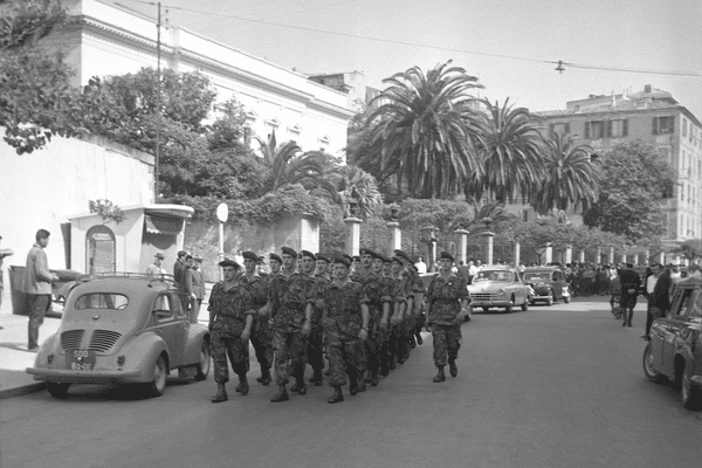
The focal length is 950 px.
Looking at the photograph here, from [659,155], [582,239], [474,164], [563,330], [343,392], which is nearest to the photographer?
[343,392]

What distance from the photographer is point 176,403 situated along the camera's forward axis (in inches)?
470

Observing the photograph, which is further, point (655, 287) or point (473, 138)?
point (473, 138)

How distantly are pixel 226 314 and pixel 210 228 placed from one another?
2411 cm

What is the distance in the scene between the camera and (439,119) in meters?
48.8

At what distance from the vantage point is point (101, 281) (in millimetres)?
12906

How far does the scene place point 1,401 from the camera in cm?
1181

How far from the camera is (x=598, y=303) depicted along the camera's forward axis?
141ft

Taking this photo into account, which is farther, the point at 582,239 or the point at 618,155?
the point at 618,155

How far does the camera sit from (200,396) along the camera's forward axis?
12.6 metres

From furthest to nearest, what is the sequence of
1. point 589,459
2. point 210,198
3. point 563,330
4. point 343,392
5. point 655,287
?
point 210,198, point 563,330, point 655,287, point 343,392, point 589,459

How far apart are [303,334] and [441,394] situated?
2.06 m

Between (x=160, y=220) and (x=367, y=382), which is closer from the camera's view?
(x=367, y=382)

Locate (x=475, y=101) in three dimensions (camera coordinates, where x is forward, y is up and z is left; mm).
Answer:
(49906, 6975, -6545)

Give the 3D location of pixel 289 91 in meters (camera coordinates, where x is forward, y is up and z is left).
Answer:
(61.72, 9.23, 3.99)

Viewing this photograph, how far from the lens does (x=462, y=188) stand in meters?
54.4

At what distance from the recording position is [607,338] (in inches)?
893

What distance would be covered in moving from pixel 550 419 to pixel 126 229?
16.5 meters

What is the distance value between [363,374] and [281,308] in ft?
5.09

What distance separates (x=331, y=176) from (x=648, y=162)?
128ft

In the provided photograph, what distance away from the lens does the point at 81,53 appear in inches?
1805

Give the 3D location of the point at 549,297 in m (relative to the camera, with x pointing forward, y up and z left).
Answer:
(39.94, -2.68, -8.34)

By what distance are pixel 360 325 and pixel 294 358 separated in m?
0.98
